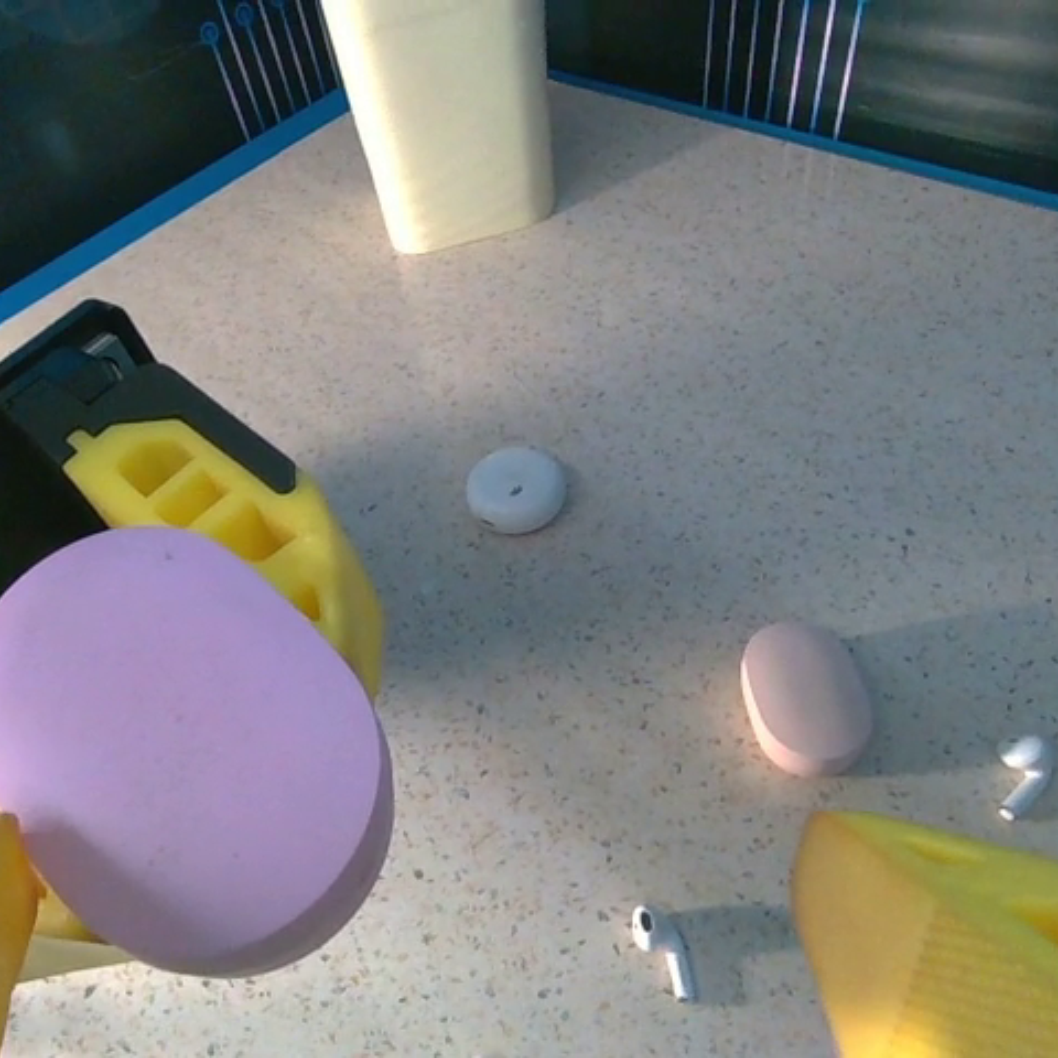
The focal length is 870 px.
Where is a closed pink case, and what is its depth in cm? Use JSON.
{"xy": [805, 695], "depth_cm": 32.1}
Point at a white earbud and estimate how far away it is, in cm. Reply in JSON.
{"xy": [668, 946], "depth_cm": 29.5}
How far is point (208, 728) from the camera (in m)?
0.10
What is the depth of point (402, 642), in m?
0.41
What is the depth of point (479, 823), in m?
0.34
